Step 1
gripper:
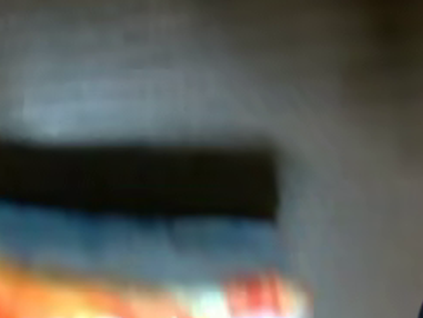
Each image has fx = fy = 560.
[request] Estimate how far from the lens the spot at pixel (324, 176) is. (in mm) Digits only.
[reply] 128
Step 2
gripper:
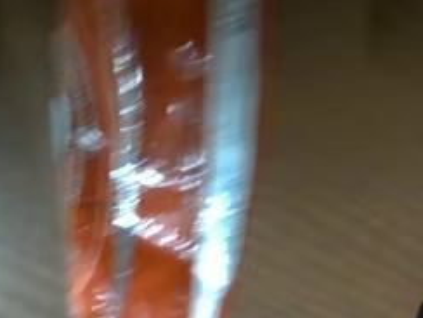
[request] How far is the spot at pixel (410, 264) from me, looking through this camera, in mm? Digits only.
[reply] 187
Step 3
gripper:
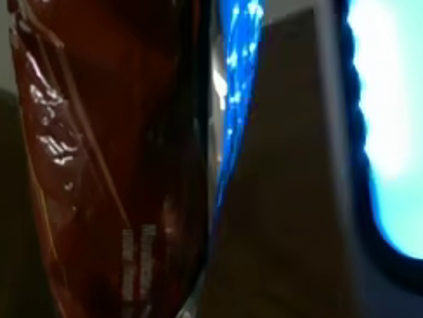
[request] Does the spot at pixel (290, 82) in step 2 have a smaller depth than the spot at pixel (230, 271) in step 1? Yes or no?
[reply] No.
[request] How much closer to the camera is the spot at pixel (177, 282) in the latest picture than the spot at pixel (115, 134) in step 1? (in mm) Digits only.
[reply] 45
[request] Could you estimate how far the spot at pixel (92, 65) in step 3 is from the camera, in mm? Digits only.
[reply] 66
